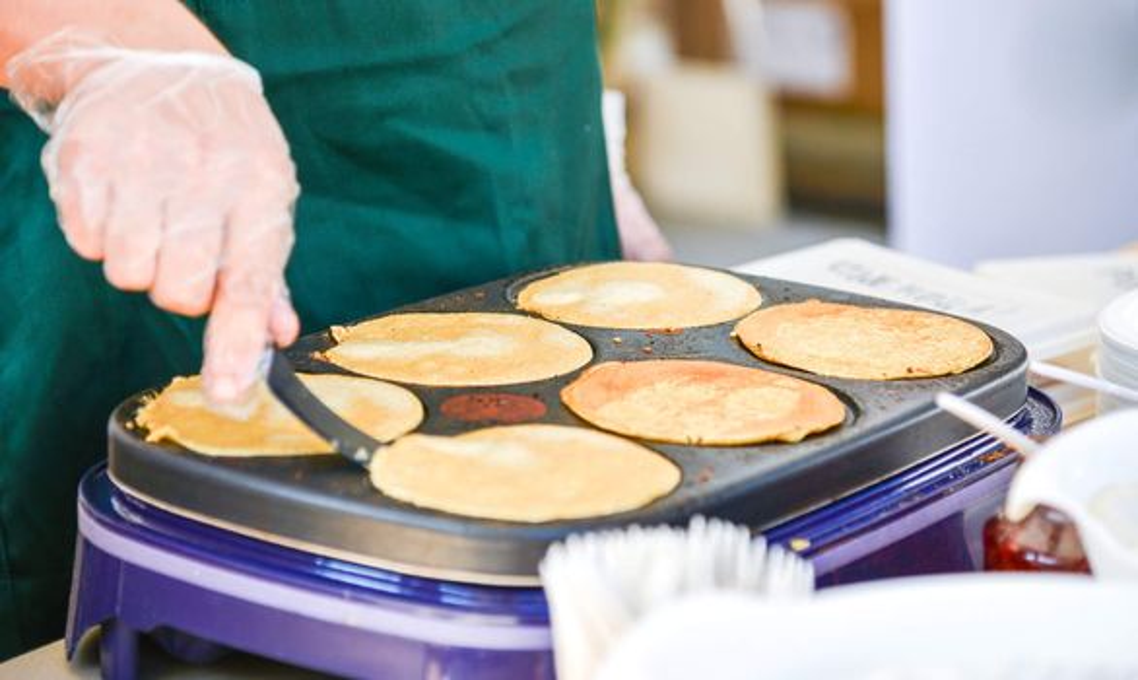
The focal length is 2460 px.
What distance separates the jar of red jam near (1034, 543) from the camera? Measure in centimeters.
~97.3 centimeters

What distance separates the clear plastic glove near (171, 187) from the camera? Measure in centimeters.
~105.9 centimeters

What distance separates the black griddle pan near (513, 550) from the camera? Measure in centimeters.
~95.8 centimeters

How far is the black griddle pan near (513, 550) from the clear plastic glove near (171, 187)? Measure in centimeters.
~23.3 centimeters

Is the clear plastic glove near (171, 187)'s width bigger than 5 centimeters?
yes

